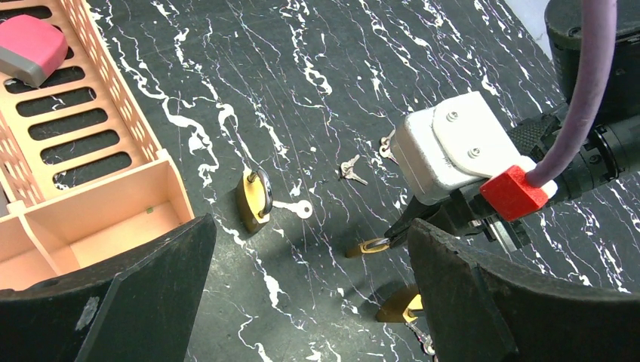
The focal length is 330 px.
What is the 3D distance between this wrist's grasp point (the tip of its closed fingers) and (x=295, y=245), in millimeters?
175

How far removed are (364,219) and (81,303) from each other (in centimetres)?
30.9

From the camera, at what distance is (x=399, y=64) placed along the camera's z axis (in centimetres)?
47.3

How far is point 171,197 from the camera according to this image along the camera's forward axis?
271 mm

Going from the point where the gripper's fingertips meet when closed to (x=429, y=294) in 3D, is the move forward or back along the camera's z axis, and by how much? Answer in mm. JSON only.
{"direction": "back", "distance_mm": 28}

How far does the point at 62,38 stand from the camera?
0.280 m

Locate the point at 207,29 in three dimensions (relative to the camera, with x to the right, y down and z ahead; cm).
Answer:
(-12.1, -17.6, 37.0)

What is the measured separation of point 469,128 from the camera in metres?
0.148

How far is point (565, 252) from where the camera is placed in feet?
1.523

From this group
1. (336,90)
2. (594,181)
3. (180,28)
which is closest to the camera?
(594,181)

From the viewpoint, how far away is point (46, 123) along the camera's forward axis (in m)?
0.272

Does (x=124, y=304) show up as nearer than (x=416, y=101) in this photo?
Yes

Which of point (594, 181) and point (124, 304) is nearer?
point (124, 304)

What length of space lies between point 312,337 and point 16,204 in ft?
0.775

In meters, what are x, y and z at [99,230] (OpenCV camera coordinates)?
(-0.171, 0.037, 0.257)

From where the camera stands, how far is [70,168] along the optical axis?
26.6cm

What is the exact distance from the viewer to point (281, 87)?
38.0 centimetres

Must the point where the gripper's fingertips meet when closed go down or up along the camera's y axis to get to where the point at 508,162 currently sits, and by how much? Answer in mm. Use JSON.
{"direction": "up", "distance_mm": 27}

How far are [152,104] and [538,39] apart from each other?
75.0cm

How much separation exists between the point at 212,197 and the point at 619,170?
0.297m

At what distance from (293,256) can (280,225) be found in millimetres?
32

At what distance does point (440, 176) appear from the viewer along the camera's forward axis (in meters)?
0.142

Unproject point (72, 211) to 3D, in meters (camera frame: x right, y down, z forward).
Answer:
(-0.152, 0.017, 0.203)

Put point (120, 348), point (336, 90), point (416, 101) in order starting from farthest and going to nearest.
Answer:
point (416, 101) → point (336, 90) → point (120, 348)

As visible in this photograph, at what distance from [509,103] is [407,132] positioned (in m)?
0.497

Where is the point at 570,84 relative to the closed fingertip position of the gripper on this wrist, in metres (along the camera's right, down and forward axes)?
(0.134, -0.069, 0.016)

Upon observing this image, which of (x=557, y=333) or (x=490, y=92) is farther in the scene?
(x=490, y=92)
